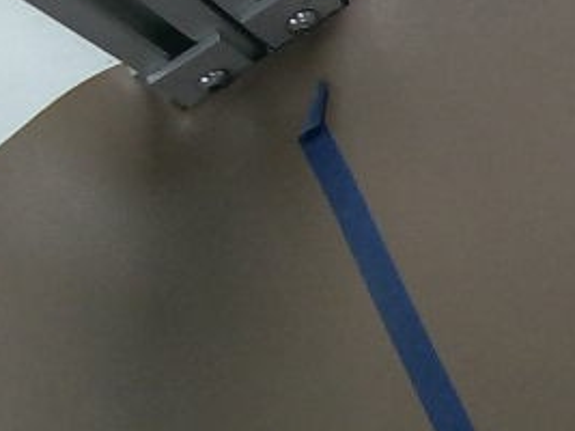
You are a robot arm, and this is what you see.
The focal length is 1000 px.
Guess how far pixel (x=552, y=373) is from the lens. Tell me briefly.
253mm from the camera.
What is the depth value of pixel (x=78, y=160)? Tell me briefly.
The depth is 338mm.
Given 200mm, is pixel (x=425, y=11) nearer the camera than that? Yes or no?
No.
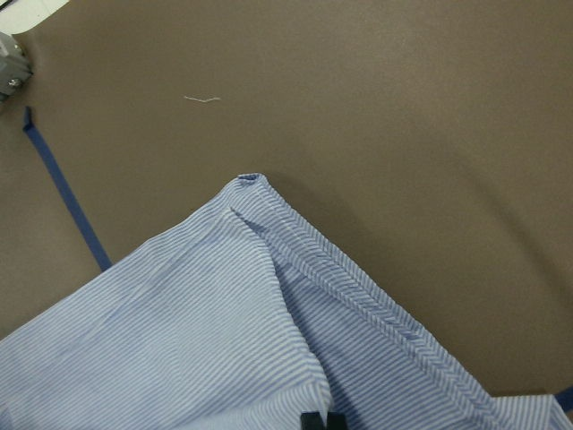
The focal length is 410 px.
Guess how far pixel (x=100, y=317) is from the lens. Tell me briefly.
288mm from the camera.
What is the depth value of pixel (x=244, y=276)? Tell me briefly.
The depth is 253mm.
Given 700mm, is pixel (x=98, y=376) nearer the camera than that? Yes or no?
Yes.
